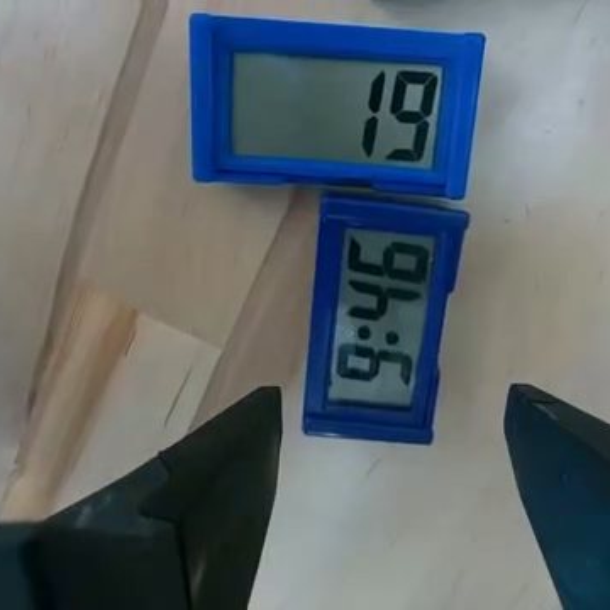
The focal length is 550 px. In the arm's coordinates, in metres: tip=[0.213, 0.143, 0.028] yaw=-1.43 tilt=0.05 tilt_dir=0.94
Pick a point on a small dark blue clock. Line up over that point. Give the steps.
Small dark blue clock: at (388, 246)
Going straight down, the gripper lands at: (391, 349)
Offset right in the picture ≈ -0.001 m
Offset up in the picture ≈ 0.026 m
Picture right, in the arm's axes = (cos(yaw), sin(yaw)) = (cos(-1.43), sin(-1.43)) = (0.140, -0.990)
Picture up, in the arm's axes = (-sin(yaw), cos(yaw)) = (0.990, 0.140)
Move = offset right × picture right + offset up × picture up = -0.001 × (0.140, -0.990) + 0.026 × (0.990, 0.140) = (0.026, 0.005) m
Target = tip + move = (0.213, 0.143) + (0.026, 0.005) = (0.239, 0.148) m
Length of the move = √(0.026² + 0.005²) = 0.026 m
Lined up before moving (within 0.02 m)? 0.026 ≥ 0.02, so no
